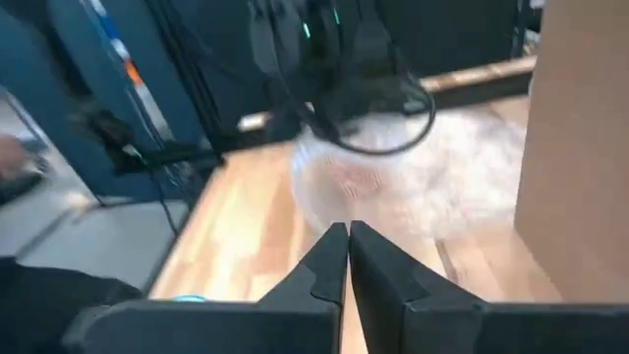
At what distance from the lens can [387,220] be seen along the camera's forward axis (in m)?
0.413

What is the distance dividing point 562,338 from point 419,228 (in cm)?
37.1

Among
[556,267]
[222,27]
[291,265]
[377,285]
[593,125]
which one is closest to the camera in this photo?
[377,285]

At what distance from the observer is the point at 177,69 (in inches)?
22.89

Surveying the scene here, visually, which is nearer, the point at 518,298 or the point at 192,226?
the point at 518,298

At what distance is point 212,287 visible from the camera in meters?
0.387

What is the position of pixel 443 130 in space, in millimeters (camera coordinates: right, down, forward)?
(228, -86, 564)

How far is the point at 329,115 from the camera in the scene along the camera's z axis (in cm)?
41.8

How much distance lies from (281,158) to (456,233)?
35.2 centimetres

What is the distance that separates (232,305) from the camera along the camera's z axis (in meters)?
0.034

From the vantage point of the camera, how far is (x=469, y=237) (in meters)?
0.361

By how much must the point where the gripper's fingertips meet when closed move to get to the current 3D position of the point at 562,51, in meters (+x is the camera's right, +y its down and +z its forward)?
(0.168, -0.110, 0.118)

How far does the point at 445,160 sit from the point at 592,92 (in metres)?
0.287

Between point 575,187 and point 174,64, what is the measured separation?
0.604 m

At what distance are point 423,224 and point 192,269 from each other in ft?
1.000

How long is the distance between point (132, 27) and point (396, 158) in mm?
528

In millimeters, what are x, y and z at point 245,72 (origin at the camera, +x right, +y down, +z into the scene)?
(-135, -204, 608)

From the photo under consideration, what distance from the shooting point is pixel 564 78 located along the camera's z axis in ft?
0.754

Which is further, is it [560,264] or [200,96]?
[200,96]

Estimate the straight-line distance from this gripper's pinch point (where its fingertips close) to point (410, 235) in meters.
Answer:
0.298

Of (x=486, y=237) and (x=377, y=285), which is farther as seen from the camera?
(x=486, y=237)

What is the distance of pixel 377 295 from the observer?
7.3 cm

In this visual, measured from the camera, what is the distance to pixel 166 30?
1.786 feet

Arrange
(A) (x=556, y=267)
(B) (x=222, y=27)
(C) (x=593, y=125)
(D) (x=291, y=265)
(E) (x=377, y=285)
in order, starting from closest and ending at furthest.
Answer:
(E) (x=377, y=285)
(C) (x=593, y=125)
(A) (x=556, y=267)
(D) (x=291, y=265)
(B) (x=222, y=27)

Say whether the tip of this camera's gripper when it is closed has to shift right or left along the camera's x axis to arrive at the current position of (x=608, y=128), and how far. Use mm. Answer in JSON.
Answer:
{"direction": "right", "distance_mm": 172}

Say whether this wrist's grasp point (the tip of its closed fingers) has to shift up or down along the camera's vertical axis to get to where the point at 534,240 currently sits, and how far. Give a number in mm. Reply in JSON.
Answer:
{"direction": "down", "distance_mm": 43}

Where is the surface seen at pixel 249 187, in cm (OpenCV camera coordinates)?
(-11.7, 1.5, 55.9)
